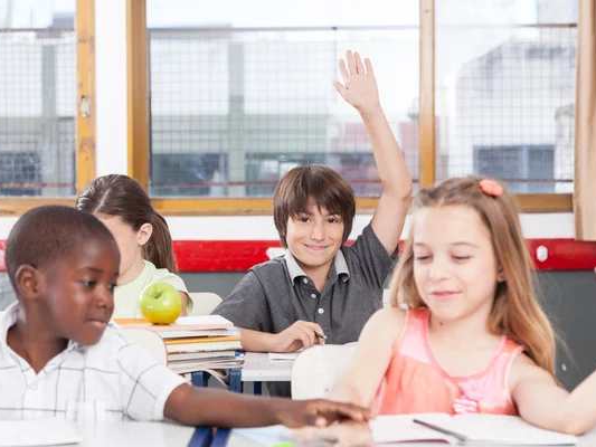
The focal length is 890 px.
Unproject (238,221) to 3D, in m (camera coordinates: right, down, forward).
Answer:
(-0.27, -0.01, 4.13)

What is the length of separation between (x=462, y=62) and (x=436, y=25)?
21cm

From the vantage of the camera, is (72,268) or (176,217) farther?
(176,217)

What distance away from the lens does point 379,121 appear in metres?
2.67

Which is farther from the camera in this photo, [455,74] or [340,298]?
[455,74]

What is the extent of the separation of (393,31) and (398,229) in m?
1.61

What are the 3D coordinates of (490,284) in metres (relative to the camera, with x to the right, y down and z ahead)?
(0.38, 0.12, 1.76)

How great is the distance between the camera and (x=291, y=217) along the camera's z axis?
112 inches

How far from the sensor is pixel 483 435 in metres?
1.34

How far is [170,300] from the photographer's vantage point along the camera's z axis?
98.0 inches

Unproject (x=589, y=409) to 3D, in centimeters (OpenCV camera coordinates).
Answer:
(47, 30, 144)

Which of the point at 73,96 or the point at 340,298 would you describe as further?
the point at 73,96

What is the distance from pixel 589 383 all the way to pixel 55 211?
95cm

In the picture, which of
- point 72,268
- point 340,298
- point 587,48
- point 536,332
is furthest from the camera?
point 587,48

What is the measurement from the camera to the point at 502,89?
418 centimetres

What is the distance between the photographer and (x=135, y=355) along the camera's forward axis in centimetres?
156

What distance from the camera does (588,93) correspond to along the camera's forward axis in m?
3.87

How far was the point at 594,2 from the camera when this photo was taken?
387cm

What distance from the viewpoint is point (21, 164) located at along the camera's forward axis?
13.8 feet

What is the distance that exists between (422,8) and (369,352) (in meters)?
2.67

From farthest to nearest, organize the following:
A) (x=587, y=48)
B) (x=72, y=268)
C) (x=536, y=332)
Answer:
(x=587, y=48), (x=536, y=332), (x=72, y=268)

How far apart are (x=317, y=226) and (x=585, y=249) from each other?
1.76 m

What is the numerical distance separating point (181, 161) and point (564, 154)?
5.91 ft
